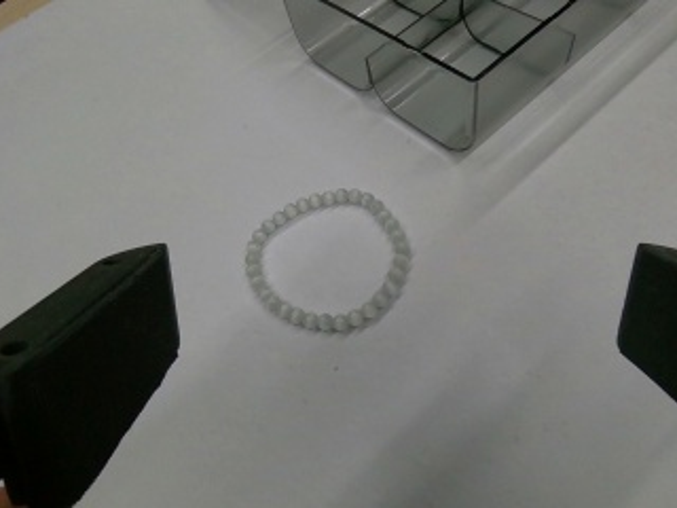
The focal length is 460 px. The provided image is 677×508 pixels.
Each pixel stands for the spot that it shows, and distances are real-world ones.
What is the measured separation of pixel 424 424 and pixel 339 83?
0.555 feet

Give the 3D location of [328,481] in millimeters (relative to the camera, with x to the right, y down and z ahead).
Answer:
(-3, 71, 144)

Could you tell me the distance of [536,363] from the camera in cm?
14.7

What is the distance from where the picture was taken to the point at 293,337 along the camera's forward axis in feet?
0.559

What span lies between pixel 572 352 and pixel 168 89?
242mm

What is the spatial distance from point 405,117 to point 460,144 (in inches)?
1.30

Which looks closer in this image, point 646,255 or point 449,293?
point 646,255

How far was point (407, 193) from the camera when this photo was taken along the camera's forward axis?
0.627 ft

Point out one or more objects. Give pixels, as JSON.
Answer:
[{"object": "bracelet", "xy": [328, 320]}]

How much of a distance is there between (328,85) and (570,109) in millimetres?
115

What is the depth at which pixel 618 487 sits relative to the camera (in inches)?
4.94

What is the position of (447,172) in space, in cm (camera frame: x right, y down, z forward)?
(4.6, -3.4, 19.2)

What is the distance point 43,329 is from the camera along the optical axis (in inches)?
2.60

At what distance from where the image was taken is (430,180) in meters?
0.191

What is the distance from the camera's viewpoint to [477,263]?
0.169 metres

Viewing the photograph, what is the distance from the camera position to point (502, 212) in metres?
0.177

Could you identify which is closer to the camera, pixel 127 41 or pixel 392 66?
pixel 392 66

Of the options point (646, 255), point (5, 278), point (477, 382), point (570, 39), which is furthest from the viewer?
point (5, 278)
